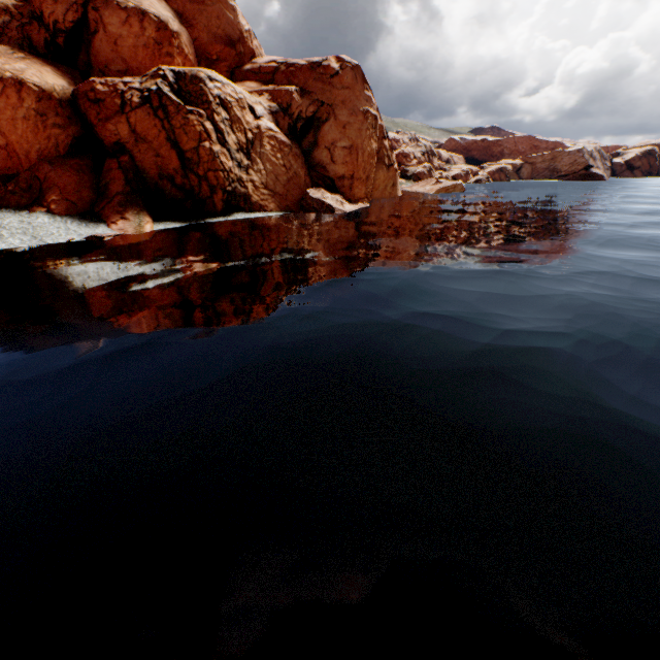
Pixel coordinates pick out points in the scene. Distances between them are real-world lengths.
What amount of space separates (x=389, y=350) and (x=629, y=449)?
7.06 meters

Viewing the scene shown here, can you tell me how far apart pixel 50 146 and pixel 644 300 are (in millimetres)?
52273

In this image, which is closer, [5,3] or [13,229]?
[13,229]

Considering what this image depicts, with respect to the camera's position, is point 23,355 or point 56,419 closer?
point 56,419

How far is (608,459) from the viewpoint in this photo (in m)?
7.84

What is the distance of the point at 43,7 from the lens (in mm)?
37719

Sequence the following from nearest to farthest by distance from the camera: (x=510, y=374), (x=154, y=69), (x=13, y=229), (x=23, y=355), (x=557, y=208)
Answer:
(x=510, y=374), (x=23, y=355), (x=13, y=229), (x=154, y=69), (x=557, y=208)

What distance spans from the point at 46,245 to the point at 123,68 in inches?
1078

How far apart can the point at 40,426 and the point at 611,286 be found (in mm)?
25488

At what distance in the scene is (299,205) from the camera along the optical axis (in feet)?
145

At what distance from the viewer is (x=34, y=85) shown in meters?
33.0

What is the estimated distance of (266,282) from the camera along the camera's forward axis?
19.5 metres

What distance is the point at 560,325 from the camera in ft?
46.0

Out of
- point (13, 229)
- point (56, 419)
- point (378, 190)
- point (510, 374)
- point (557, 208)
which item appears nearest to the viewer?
point (56, 419)

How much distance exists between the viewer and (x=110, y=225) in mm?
32906

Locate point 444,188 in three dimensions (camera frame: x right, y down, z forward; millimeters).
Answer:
(22213, -27393, 63750)

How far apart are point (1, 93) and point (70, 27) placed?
13298mm

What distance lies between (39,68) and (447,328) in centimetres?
5028

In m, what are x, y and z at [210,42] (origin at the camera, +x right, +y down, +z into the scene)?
(-16.60, -40.03, 46.00)

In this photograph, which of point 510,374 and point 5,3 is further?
point 5,3

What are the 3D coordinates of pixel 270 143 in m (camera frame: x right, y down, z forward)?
(-7.79, -24.47, 43.38)

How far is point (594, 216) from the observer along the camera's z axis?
3831 cm

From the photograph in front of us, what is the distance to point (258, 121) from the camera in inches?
1710
